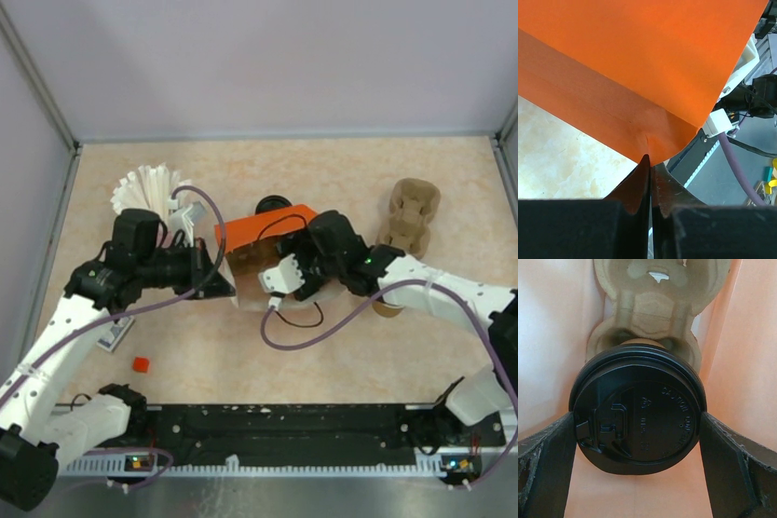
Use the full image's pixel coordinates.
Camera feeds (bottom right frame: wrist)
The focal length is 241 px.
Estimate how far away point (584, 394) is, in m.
0.128
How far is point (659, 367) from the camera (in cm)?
12.3
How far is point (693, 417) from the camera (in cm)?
13.4
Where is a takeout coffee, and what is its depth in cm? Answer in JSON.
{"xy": [637, 412], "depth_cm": 13.3}
